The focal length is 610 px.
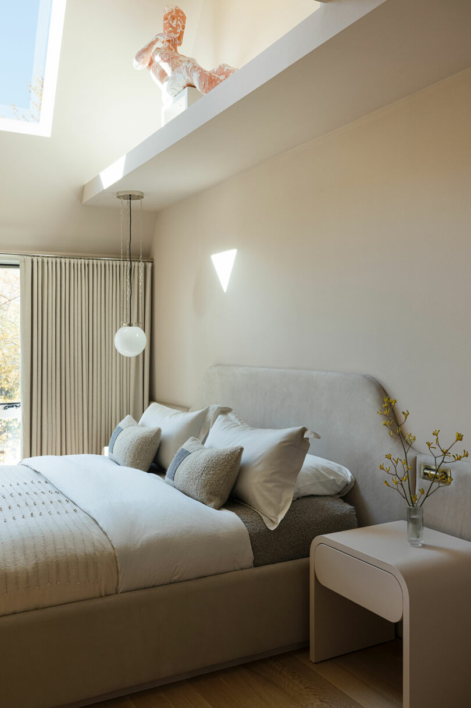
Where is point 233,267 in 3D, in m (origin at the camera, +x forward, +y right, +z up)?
(3.81, -0.01, 0.54)

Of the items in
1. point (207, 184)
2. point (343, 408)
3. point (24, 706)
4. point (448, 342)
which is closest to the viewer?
point (24, 706)

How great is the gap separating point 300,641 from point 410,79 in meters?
2.21

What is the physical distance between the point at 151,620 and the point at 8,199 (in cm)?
327

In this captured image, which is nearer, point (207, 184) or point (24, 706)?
point (24, 706)

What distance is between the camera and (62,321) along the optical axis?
4.78 m

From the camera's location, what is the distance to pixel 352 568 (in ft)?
7.02

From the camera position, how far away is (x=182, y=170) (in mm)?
3617

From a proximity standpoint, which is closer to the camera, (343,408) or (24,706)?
(24,706)

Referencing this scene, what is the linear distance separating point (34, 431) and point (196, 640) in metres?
2.84

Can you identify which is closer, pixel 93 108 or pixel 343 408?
pixel 343 408

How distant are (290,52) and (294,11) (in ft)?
3.90

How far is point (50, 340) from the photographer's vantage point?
15.5ft

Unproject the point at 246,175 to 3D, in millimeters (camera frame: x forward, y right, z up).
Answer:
(3645, 67, 1058)

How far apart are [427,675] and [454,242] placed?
1488 millimetres

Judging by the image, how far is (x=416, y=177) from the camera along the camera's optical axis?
246 cm

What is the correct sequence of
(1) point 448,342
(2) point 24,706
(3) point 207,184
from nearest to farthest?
(2) point 24,706
(1) point 448,342
(3) point 207,184

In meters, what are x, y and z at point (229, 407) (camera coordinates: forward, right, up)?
(3.57, -0.04, -0.31)

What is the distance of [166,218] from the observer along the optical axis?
187 inches

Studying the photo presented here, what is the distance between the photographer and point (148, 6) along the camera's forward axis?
12.1ft

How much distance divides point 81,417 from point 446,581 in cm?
345

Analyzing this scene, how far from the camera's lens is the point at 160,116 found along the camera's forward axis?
418 centimetres

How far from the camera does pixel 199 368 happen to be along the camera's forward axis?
14.0ft
